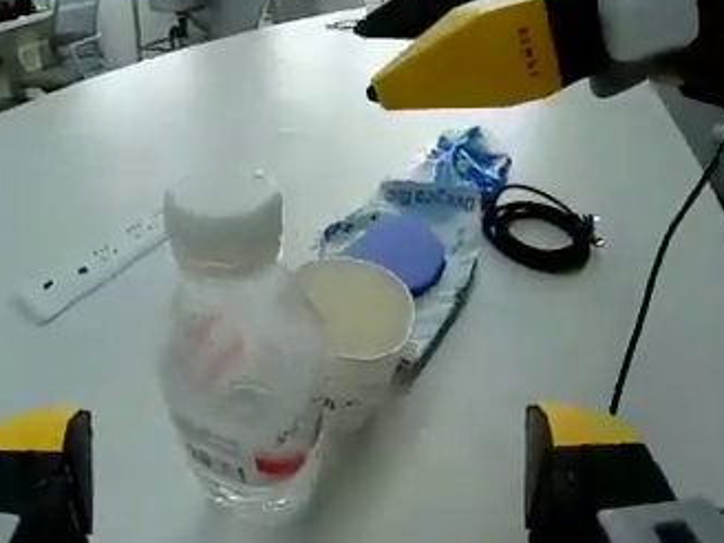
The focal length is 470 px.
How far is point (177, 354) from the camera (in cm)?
13.9
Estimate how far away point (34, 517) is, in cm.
5.8
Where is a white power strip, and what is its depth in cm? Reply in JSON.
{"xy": [43, 296], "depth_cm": 32.8}
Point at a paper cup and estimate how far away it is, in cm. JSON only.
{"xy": [363, 303], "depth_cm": 23.1}
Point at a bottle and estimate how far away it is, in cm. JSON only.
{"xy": [243, 347], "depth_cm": 13.1}
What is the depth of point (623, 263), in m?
0.365
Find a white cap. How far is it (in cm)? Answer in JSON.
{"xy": [219, 213], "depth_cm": 11.5}
